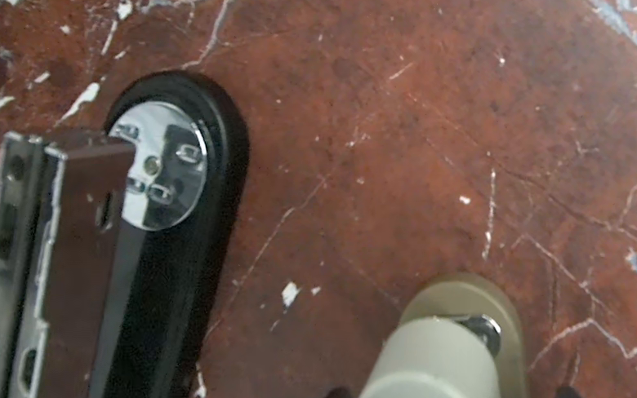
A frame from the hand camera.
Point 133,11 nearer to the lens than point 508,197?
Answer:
no
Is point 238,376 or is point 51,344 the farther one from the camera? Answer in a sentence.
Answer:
Of the pair point 238,376 and point 51,344, the one farther out is point 238,376.
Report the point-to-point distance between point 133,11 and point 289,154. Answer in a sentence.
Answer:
As the crow flies, point 133,11 to point 289,154 is 0.056 metres.
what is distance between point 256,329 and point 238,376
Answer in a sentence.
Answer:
The vector from point 256,329 to point 238,376 has a length of 0.012 metres.
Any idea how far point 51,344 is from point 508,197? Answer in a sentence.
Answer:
Measured point to point, point 51,344 and point 508,197 are 0.097 metres apart.
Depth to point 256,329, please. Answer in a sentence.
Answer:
The z-distance from the camera to point 256,329 is 0.150 metres.
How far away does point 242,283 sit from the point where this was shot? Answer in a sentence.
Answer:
Relative to the camera, point 242,283 sits at a depth of 0.150 metres.
